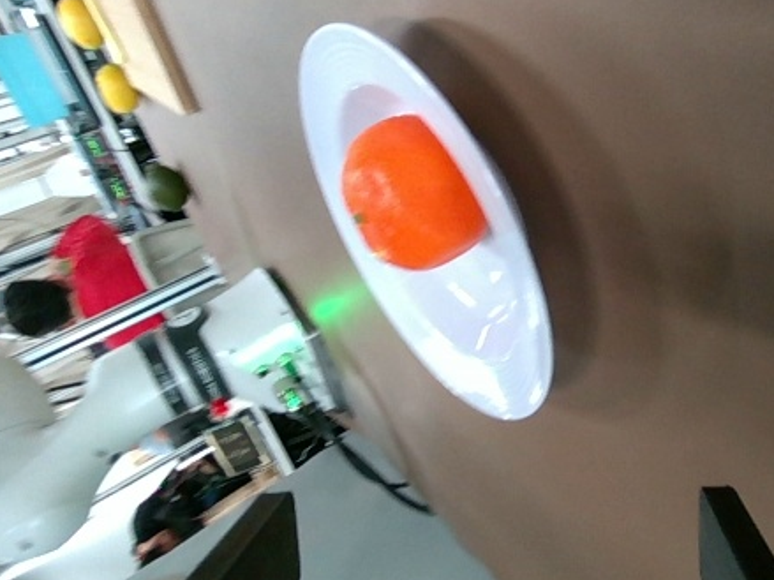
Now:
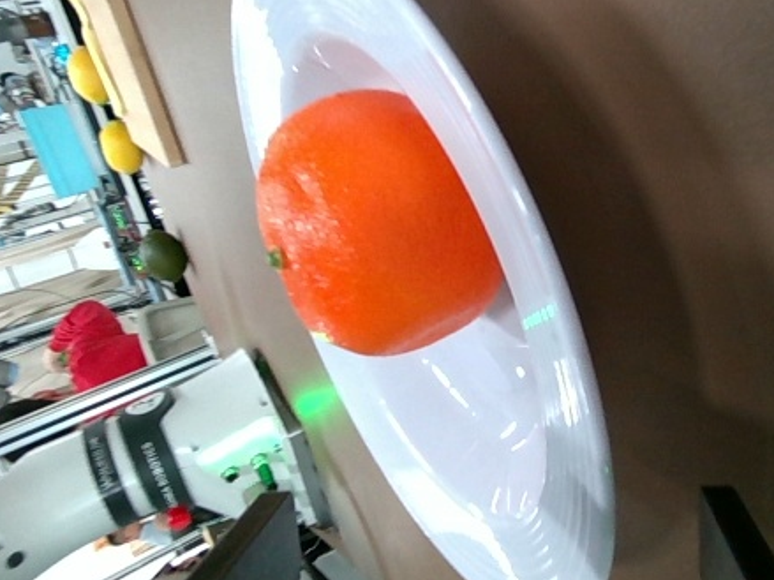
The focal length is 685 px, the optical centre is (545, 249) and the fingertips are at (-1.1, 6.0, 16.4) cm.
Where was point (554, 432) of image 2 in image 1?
[521, 307]
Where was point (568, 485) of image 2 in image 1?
[529, 335]
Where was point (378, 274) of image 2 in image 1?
[420, 225]
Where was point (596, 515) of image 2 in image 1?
[543, 346]
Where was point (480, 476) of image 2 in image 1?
[477, 339]
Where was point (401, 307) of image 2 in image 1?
[433, 242]
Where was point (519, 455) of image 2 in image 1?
[502, 325]
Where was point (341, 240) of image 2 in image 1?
[399, 207]
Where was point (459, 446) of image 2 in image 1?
[462, 323]
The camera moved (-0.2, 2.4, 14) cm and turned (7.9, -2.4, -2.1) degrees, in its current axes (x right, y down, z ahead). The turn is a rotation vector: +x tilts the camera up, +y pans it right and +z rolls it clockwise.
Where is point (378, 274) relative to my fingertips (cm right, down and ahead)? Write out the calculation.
In image 1: (420, 225)
Lens distortion: small
Corrected for the turn = (420, 225) rotated by (-7.9, 2.4, 2.1) degrees = (448, 315)
Parallax in x = 448 - 378 = 70 px
Pixels from centre = 448 - 545 = -97 px
Depth = (focal length * move right - pixels from centre * move ahead) / parallax = (685 * (-0.2) - (-97) * 14) / 70 = (-137 - (-1358)) / 70 = 1221 / 70 = 17.4 cm
Right of the camera = (x - centre x) * depth / focal length = (378 - 545) * 17.4 / 685 = -4.2 cm
Down from the camera = (y - centre y) * depth / focal length = (274 - 249) * 17.4 / 685 = 0.6 cm
From the fingertips = (right, down, depth) - fingertips = (-4.2, 0.6, 17.4) - (-1.1, 6.0, 16.4) = (-3.1, -5.4, 1.0) cm
Between the fingers? no
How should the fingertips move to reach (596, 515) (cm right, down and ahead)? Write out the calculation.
In image 1: (543, 346)
Lens distortion: small
Corrected for the turn = (543, 346) rotated by (-7.9, 2.4, 2.1) degrees = (567, 445)
Parallax in y = 445 - 515 = -70 px
Pixels from centre = 445 - 249 = 196 px
Depth = (focal length * move down - pixels from centre * move ahead) / parallax = (685 * 2.4 - 196 * 14) / (-70) = (1644 - 2744) / (-70) = -1100 / (-70) = 15.7 cm
Right of the camera = (x - centre x) * depth / focal length = (596 - 545) * 15.7 / 685 = 1.2 cm
Down from the camera = (y - centre y) * depth / focal length = (515 - 249) * 15.7 / 685 = 6.1 cm
From the fingertips = (right, down, depth) - fingertips = (1.2, 6.1, 15.7) - (-1.1, 6.0, 16.4) = (2.3, 0.1, -0.7) cm
Between the fingers? maybe
